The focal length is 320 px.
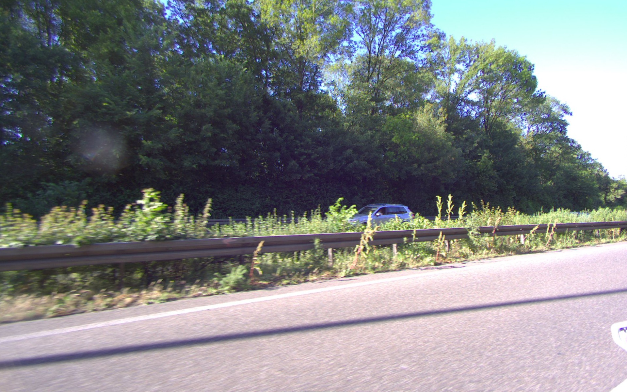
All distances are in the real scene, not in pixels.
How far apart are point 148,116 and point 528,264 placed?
2026cm

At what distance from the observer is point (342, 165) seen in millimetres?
26609

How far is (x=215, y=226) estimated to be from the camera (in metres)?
6.96

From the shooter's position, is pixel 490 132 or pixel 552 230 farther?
pixel 490 132

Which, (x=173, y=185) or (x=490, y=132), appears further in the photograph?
(x=490, y=132)

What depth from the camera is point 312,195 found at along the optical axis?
86.1ft

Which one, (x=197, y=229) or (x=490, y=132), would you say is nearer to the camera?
(x=197, y=229)

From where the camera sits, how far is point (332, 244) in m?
6.80

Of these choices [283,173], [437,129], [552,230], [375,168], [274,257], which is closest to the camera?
[274,257]

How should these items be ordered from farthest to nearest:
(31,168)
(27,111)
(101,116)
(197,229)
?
(101,116) → (31,168) → (27,111) → (197,229)

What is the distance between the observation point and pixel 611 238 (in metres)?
12.9

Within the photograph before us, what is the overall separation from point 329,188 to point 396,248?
19.6m

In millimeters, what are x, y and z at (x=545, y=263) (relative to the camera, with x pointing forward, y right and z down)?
(7713, 5503, 1496)

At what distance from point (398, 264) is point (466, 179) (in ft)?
120

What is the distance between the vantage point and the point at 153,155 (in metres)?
19.7

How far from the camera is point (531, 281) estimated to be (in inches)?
237

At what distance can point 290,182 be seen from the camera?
27.0 metres

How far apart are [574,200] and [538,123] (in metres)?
25.4

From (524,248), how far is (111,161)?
2004 centimetres

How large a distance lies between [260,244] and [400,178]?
27.4 metres

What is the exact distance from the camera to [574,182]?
56648 mm

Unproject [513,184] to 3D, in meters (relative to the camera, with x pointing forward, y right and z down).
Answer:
(45.05, 27.71, -1.87)

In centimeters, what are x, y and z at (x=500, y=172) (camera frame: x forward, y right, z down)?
(4571, 2627, -354)
